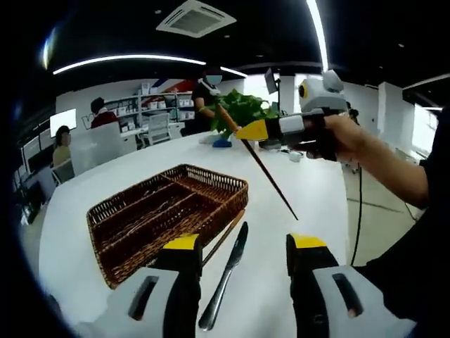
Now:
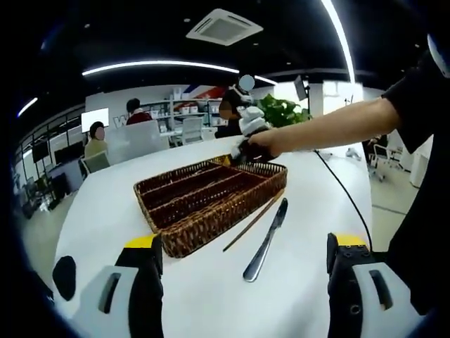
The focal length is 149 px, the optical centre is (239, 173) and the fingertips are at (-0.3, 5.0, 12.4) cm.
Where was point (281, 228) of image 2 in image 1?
[239, 264]
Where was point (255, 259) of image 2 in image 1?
[211, 305]
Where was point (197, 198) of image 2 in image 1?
[146, 230]
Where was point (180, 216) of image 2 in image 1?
[132, 252]
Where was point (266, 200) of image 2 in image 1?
[224, 226]
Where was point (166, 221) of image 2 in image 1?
[119, 262]
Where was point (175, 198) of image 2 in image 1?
[124, 231]
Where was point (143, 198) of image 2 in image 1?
[95, 232]
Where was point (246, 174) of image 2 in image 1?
[199, 196]
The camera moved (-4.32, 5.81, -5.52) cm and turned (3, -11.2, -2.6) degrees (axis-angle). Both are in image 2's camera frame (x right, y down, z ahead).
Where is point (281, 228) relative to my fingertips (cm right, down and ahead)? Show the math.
Same point in image 1: (239, 264)
Lens distortion: too large to triangulate
Depth by eye ≈ 24.6 cm
Right of the camera ≈ 7.6 cm
Down from the camera ≈ 9.7 cm
From the fingertips = (right, down, depth) - fingertips = (7.6, 9.7, 24.6) - (-0.3, 5.0, 12.4) = (7.9, 4.7, 12.2) cm
Would the fingertips close on that exact spot? no
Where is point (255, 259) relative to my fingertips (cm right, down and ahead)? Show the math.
Same point in image 1: (211, 305)
Lens distortion: too large to triangulate
Depth by eye ≈ 18.6 cm
Right of the camera ≈ 2.3 cm
Down from the camera ≈ 12.2 cm
From the fingertips = (right, down, depth) - fingertips = (2.3, 12.2, 18.6) - (-0.3, 5.0, 12.4) = (2.6, 7.2, 6.2) cm
Would the fingertips close on that exact spot? no
